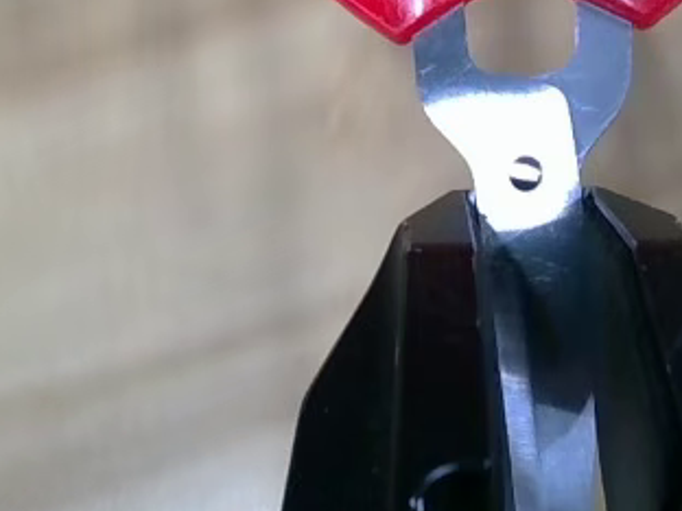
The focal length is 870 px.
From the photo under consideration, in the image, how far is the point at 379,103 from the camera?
15.7cm

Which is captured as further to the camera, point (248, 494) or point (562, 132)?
point (248, 494)

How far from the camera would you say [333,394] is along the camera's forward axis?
73mm

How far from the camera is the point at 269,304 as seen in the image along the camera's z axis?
0.151 m

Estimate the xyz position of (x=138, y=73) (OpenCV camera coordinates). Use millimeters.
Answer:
(-37, -34, 165)

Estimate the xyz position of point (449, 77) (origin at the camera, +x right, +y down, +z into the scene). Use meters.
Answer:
(0.012, -0.021, 0.098)

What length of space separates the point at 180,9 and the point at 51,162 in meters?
0.037

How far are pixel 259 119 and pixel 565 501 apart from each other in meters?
0.092

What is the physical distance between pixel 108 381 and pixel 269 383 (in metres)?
0.027

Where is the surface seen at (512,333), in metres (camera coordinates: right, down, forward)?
(0.019, 0.008, 0.094)

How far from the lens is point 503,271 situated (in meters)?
0.094

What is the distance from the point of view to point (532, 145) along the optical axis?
95mm

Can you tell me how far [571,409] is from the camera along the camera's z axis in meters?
0.093

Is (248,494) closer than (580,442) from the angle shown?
No

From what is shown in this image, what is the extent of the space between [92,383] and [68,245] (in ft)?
0.081

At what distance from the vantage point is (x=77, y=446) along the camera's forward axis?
0.151 m

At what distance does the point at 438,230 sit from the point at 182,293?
7.3 centimetres

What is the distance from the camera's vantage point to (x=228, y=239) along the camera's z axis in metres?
0.155

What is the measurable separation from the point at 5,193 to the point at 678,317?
0.423 ft

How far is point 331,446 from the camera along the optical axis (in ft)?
0.226

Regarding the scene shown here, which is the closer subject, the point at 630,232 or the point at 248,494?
the point at 630,232
